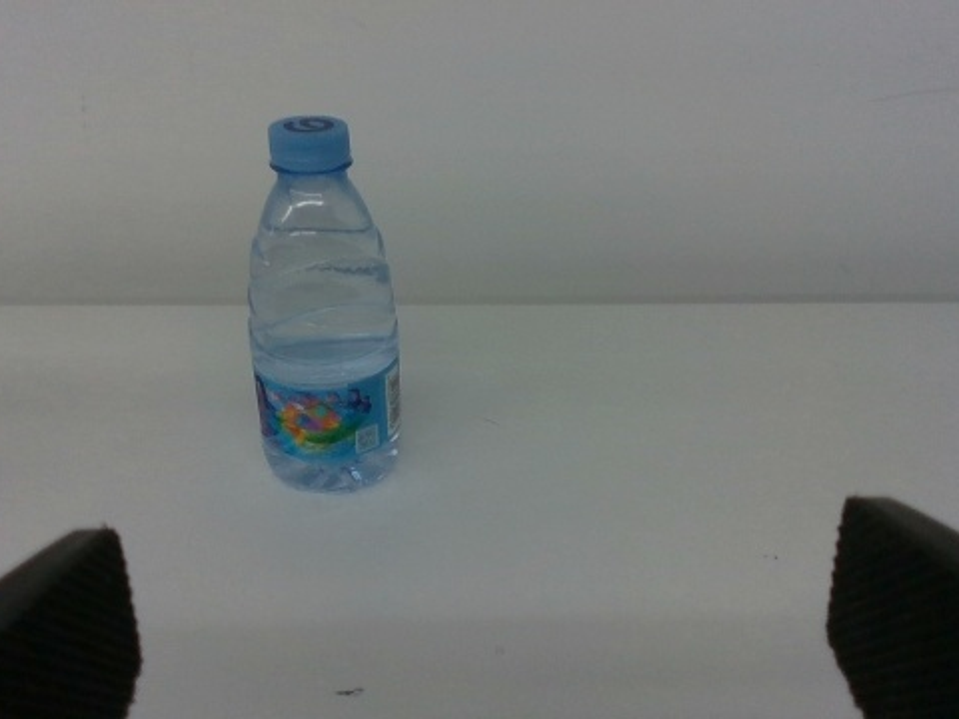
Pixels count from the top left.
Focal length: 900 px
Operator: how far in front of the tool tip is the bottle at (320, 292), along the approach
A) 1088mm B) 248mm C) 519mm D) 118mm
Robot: B) 248mm
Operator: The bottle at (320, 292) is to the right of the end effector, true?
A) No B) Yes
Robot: A) No
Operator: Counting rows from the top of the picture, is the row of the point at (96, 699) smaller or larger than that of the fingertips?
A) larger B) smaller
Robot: A) larger
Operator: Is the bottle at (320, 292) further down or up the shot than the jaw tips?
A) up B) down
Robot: A) up
